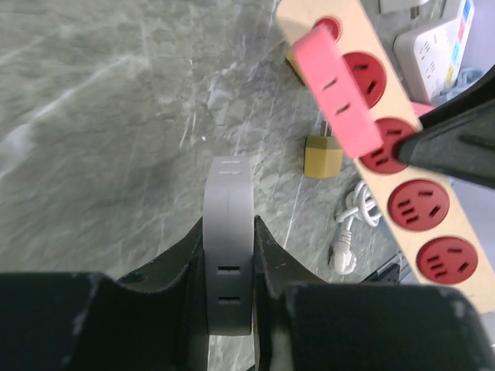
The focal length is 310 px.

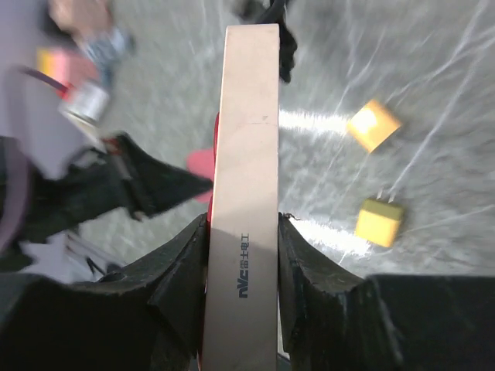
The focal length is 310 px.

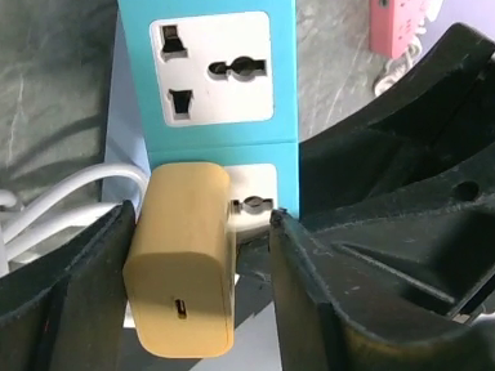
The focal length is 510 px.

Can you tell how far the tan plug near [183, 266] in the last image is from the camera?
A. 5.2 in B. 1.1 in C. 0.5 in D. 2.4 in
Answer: A. 5.2 in
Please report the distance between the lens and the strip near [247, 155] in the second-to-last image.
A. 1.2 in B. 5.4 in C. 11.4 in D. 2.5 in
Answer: B. 5.4 in
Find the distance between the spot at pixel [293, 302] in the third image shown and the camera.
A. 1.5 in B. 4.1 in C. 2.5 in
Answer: B. 4.1 in
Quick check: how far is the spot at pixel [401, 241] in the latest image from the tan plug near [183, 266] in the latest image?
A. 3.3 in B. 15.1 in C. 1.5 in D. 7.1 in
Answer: A. 3.3 in
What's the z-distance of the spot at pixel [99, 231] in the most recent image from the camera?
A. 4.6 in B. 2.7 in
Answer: A. 4.6 in
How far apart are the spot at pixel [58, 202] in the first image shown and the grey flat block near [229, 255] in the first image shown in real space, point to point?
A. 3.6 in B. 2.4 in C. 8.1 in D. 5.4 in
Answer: D. 5.4 in
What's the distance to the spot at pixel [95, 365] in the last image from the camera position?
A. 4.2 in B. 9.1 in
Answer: A. 4.2 in
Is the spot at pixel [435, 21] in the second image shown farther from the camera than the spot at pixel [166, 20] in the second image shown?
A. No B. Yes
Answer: A. No
